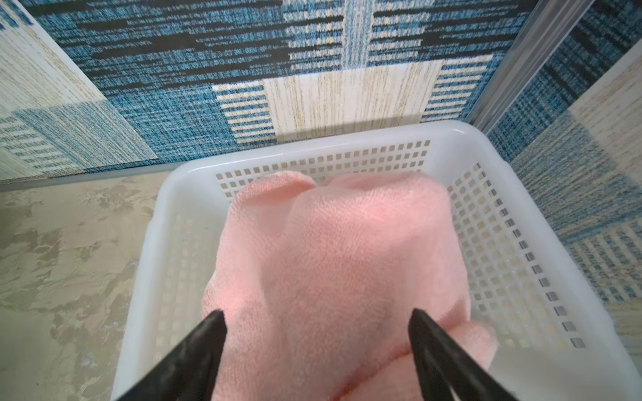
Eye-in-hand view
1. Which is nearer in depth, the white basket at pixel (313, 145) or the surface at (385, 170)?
the white basket at pixel (313, 145)
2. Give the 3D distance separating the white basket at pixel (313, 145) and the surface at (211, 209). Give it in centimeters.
roughly 14.6 centimeters
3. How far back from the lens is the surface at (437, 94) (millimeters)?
roughly 358 millimeters
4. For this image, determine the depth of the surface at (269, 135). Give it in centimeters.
roughly 39.1 centimeters
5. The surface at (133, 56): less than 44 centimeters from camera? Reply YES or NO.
YES
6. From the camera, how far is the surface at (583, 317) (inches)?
roughly 6.6 inches
